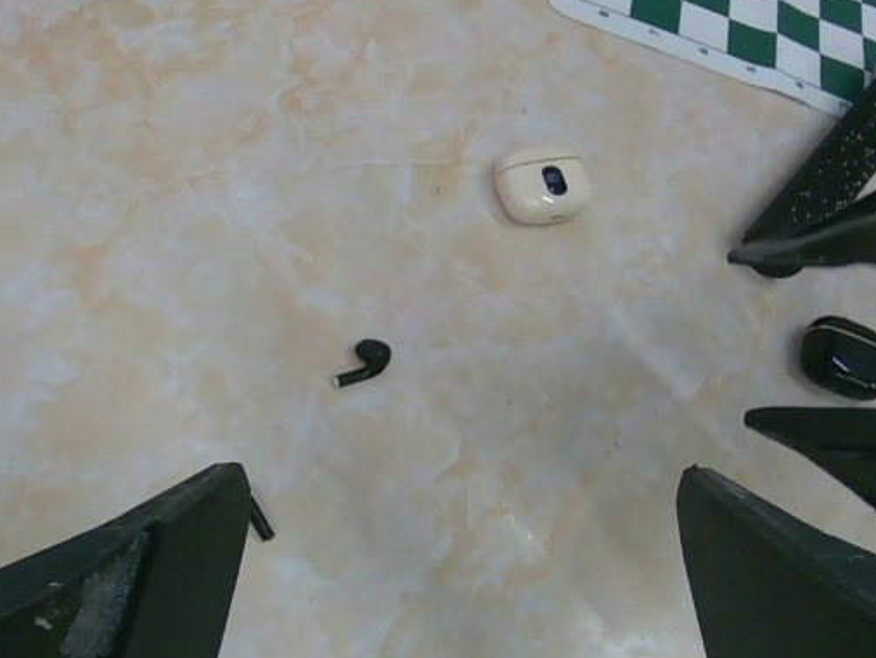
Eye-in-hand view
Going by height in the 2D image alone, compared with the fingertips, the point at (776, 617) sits lower.
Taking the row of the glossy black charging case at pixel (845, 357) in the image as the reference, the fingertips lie below it.
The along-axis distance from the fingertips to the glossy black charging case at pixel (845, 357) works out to 20.6 cm.
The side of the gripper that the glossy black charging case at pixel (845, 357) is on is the right.
